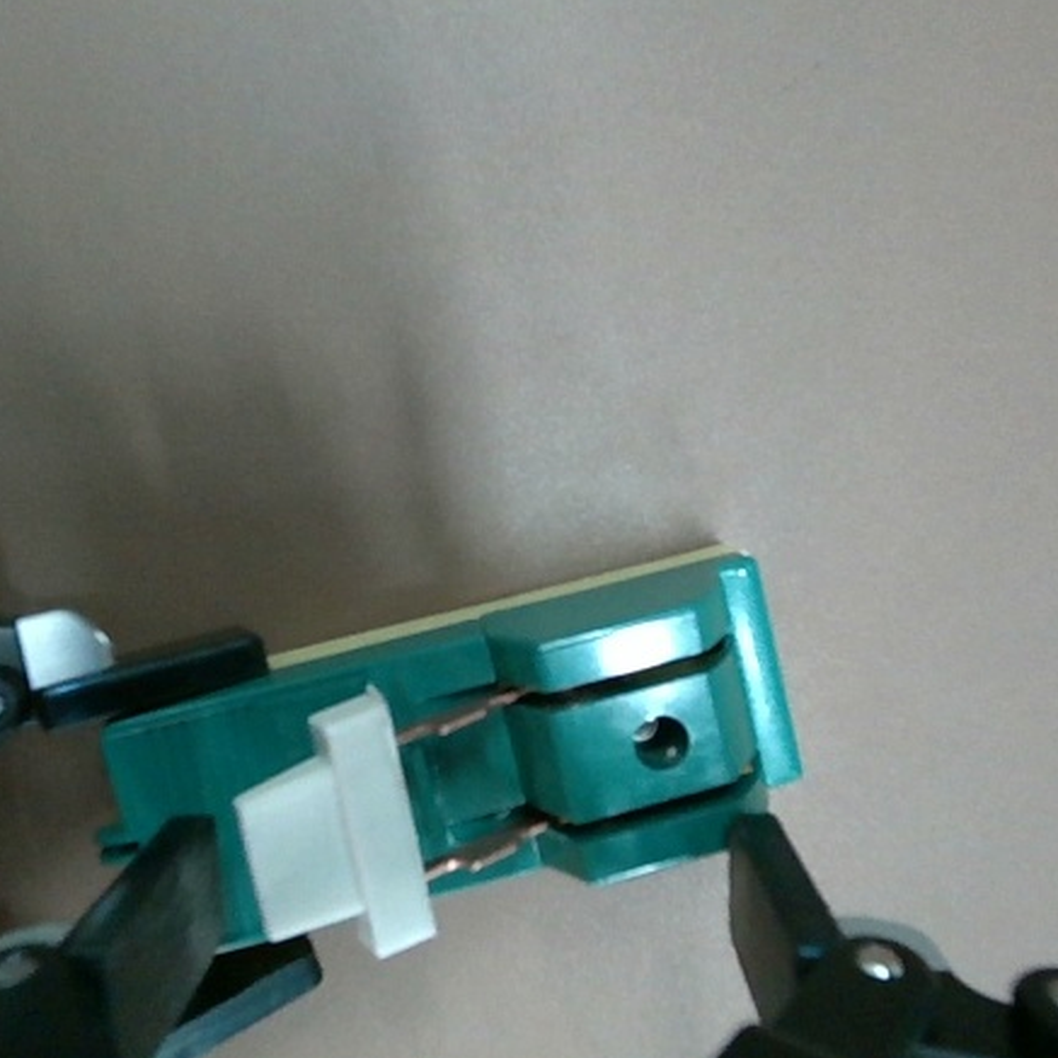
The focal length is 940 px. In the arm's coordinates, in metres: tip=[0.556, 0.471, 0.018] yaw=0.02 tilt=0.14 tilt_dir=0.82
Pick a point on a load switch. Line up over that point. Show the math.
Load switch: at (647, 744)
Going straight down, the gripper lands at: (470, 857)
Offset right in the image: about 0.028 m
Offset up in the image: about 0.022 m
Image right, in the arm's axes = (cos(yaw), sin(yaw)) = (cos(0.02), sin(0.02)) = (1.000, 0.020)
Image up, in the arm's axes = (-sin(yaw), cos(yaw)) = (-0.020, 1.000)
Move = offset right * image right + offset up * image up = 0.028 * (1.000, 0.020) + 0.022 * (-0.020, 1.000) = (0.028, 0.023) m
New position = tip + move = (0.556, 0.471) + (0.028, 0.023) = (0.584, 0.494) m
Length of the move = sqrt(0.028^2 + 0.023^2) = 0.036 m
Lined up to begin with (within 0.02 m)? 0.036 >= 0.02, so no
